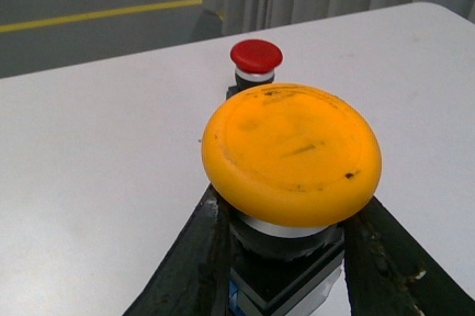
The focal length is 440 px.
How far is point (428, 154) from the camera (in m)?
0.37
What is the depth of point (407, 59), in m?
0.49
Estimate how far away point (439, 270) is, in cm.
7.0
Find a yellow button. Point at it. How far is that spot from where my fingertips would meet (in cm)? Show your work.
Where the fingertips would meet: pixel (271, 193), depth ≈ 10.0 cm
Yellow button: pixel (291, 153), depth ≈ 8.4 cm
Ahead = object depth − fingertip depth = 8.4 − 10.0 = -1.6 cm
Right of the fingertips ≈ 0.3 cm
Down from the fingertips ≈ -1.1 cm
Total distance = √(ahead² + right² + down²) = √((-1.6)² + 0.3² + (-1.1)²) = 2.0 cm
